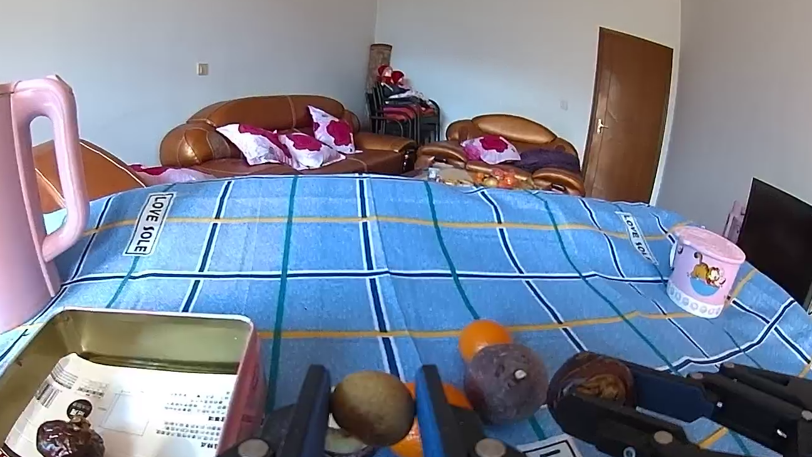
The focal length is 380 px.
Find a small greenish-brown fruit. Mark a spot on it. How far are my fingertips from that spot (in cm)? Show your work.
Where the fingertips would meet: at (371, 380), depth ≈ 13.1 cm
Small greenish-brown fruit: at (370, 404), depth ≈ 11.0 cm
Forward = object depth - fingertip depth = 11.0 - 13.1 = -2.1 cm
Right of the fingertips ≈ 0.0 cm
Down from the fingertips ≈ 0.2 cm
Straight-line distance = sqrt(forward^2 + right^2 + down^2) = sqrt((-2.1)^2 + 0.0^2 + 0.2^2) = 2.1 cm
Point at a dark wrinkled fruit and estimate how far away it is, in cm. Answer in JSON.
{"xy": [506, 376], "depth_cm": 18.7}
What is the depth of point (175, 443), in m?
0.17
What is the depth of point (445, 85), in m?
3.85
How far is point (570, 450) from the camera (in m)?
0.18
